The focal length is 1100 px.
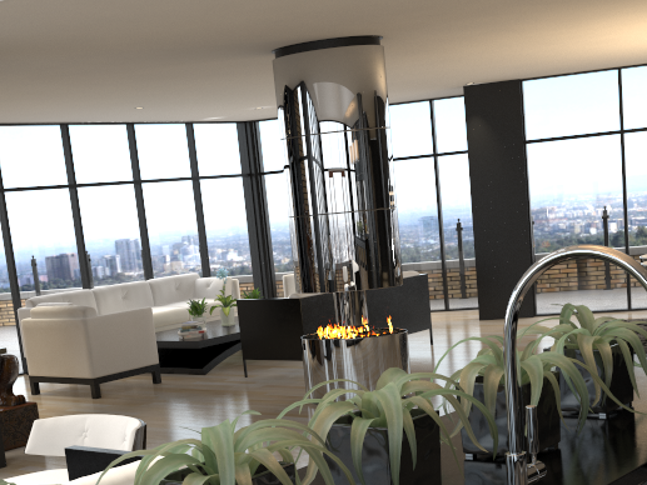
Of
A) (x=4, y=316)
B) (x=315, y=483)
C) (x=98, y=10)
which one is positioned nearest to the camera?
(x=315, y=483)

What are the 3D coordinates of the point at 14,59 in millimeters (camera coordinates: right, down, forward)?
(-2125, -1237, 7948)

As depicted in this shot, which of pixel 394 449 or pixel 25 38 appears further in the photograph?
pixel 25 38

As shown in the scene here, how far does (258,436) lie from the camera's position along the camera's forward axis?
1.59 meters

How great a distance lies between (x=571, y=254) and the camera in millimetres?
1579

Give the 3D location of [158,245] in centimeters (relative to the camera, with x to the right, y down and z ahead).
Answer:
(-207, 5, 1409)

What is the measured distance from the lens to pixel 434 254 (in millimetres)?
14770

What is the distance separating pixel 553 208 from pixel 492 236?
78 cm

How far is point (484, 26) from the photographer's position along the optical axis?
28.1ft

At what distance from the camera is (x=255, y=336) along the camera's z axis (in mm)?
10412

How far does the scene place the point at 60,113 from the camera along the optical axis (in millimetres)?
11932

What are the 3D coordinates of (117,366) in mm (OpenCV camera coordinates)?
(-1930, 1157, 10304)

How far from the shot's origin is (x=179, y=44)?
799 cm

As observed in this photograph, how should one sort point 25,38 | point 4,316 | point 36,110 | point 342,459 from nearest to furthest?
point 342,459
point 25,38
point 36,110
point 4,316

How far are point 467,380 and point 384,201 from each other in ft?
21.2

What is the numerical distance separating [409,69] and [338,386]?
3719mm

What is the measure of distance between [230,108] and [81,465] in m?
9.40

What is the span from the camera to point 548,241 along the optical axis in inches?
517

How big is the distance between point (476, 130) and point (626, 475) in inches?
454

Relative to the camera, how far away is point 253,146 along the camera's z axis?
15349mm

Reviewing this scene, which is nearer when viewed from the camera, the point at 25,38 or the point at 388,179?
the point at 25,38

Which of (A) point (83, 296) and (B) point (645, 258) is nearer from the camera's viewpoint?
(B) point (645, 258)

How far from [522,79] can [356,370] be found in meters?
5.75
